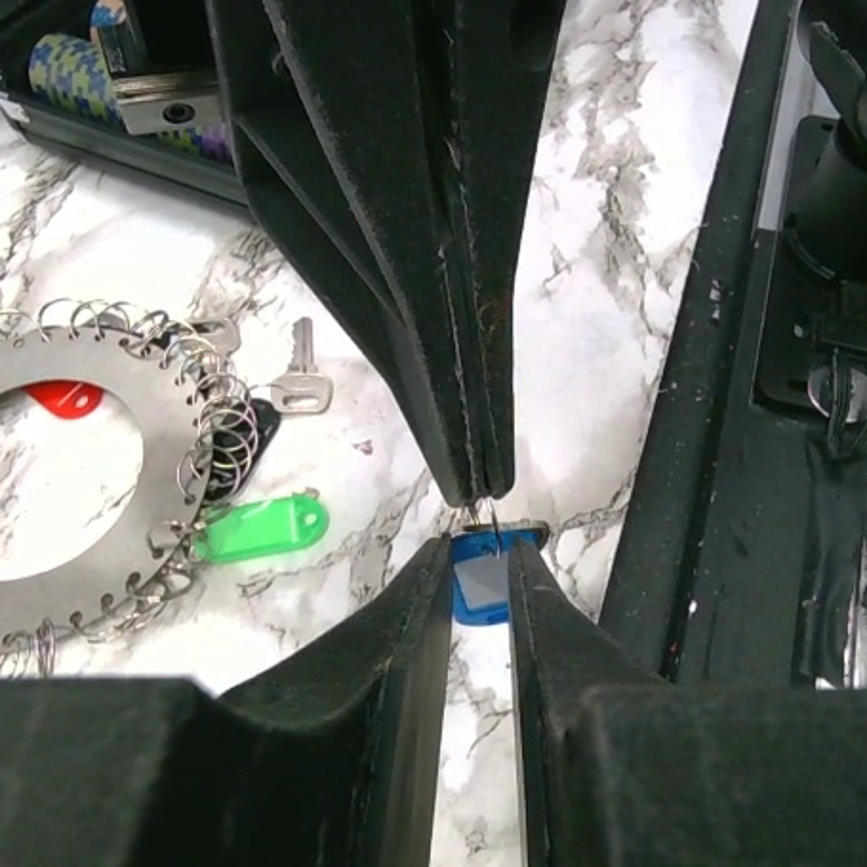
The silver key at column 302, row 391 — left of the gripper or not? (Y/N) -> Y.
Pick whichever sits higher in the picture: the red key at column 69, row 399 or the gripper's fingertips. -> The red key at column 69, row 399.
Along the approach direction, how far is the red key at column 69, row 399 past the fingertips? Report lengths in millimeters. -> 139mm.
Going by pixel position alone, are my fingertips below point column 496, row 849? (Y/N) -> N.
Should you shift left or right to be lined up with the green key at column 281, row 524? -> Left.
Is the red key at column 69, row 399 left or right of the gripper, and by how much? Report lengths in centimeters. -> Left: 17.9cm.
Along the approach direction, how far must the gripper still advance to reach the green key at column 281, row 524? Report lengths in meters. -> 0.081m.
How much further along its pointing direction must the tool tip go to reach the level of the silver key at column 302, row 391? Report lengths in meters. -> 0.145m.
